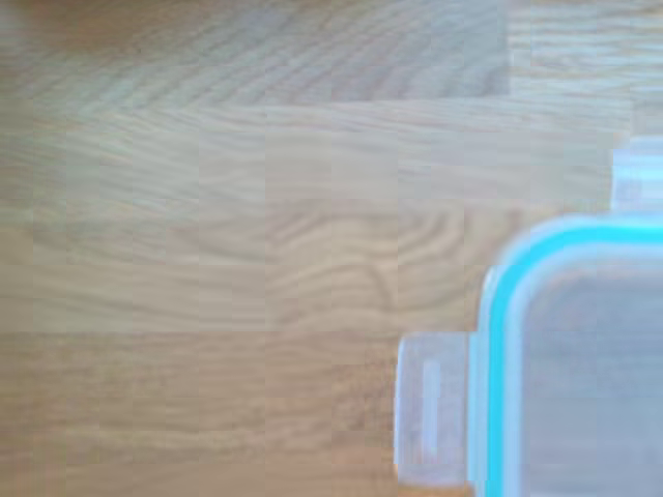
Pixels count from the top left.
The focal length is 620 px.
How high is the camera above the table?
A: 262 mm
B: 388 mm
A: 262 mm
